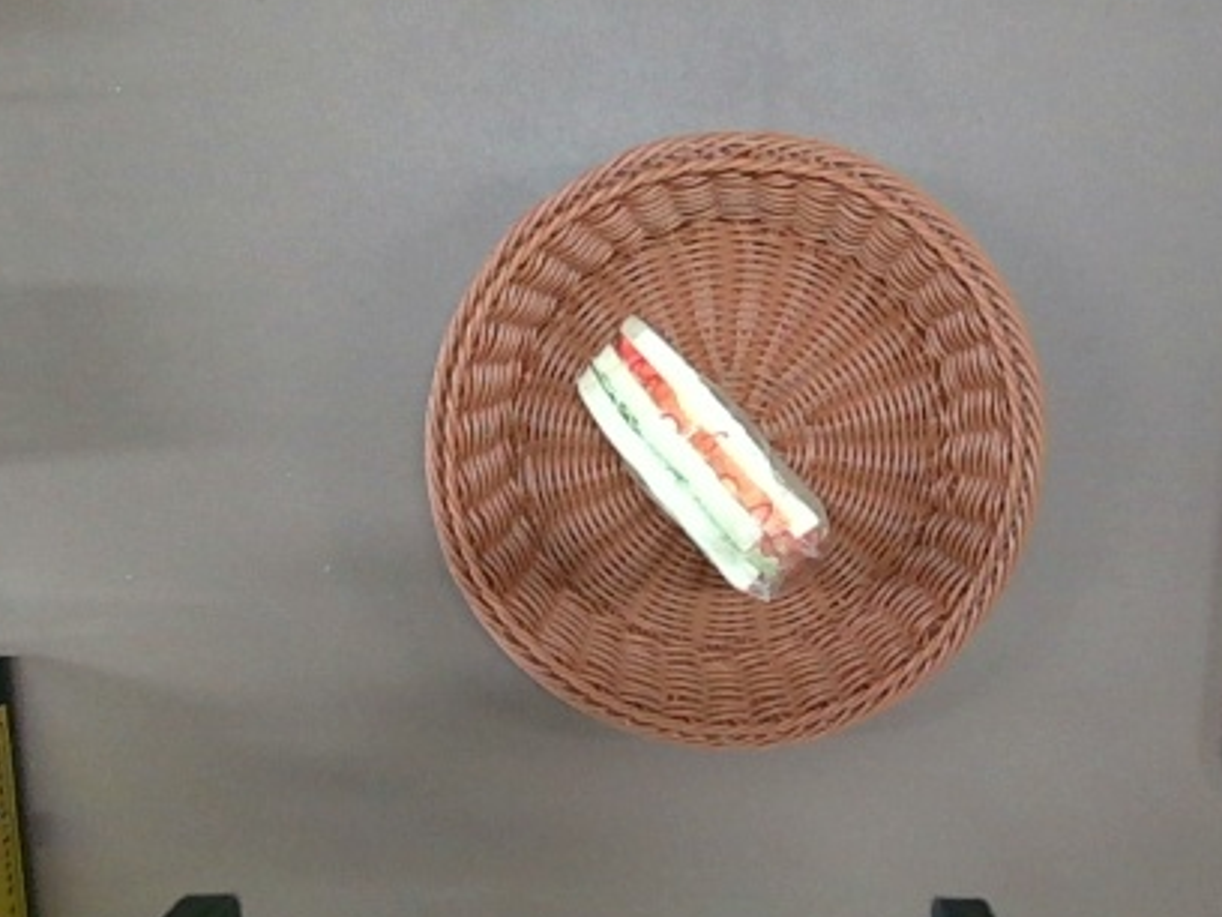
Does the round reddish-brown wicker basket near (x=525, y=588) have a width above 120 millimeters? Yes.
Could you work out how the sandwich near (x=699, y=454) must move to reach the round reddish-brown wicker basket near (x=525, y=588), in terms of the camera's left/right, up/down and forward/back? Answer in millimeters. 86 millimeters to the left, 62 millimeters down, 75 millimeters forward.
